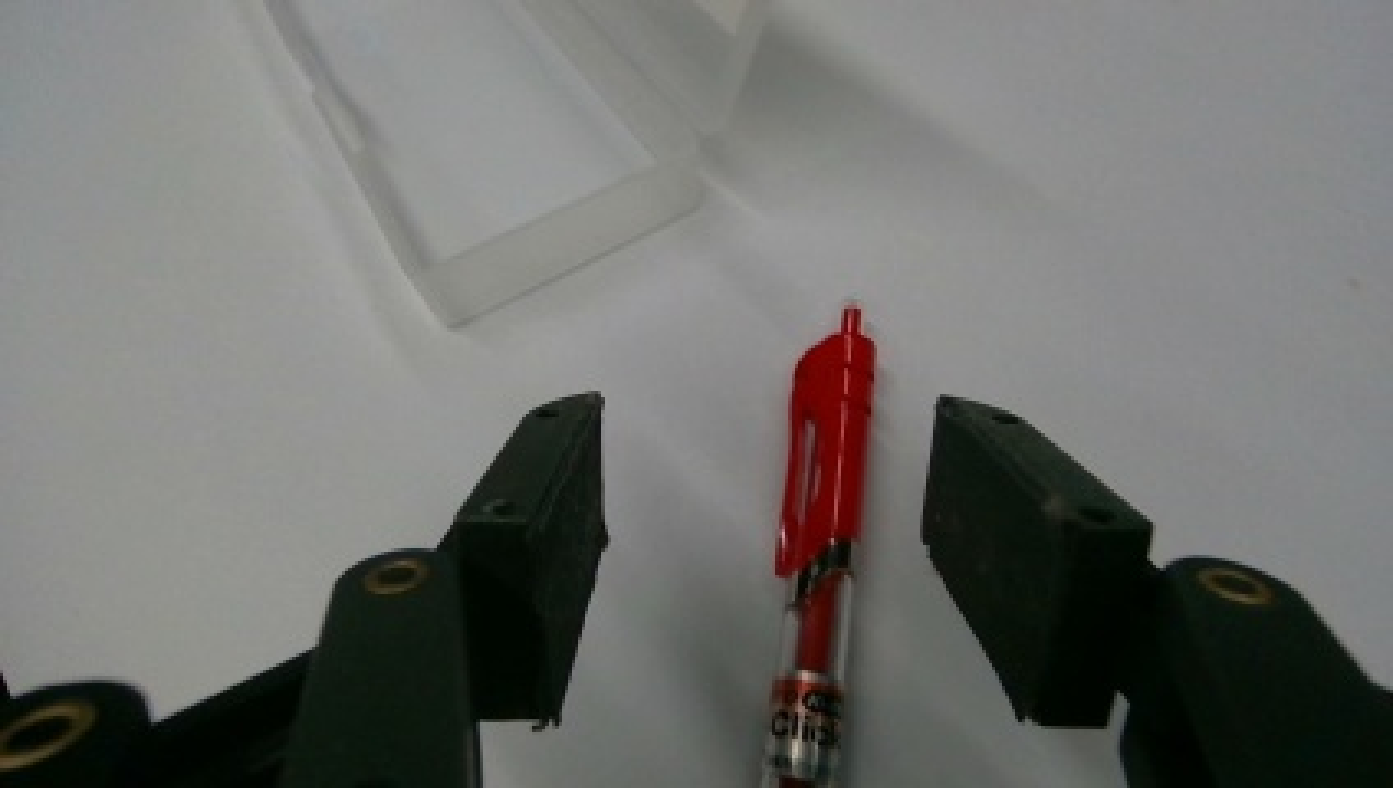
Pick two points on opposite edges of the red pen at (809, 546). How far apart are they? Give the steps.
Real size ~ 1.4 cm
Edge pixels: (780, 544), (852, 550)
Size in the image = sqrt((852 - 780)**2 + (550 - 544)**2) = 72 px
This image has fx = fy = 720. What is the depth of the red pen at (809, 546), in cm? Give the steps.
Distance = focal length * real size / size in the image = 720 * 1.4 / 72 = 14.0 cm
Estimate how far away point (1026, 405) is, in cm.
14.7
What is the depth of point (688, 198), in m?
0.18
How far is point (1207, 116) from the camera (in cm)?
18.5
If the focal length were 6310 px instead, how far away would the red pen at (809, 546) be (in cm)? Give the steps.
Distance = focal length * real size / size in the image = 6310 * 1.4 / 72 = 122.7 cm
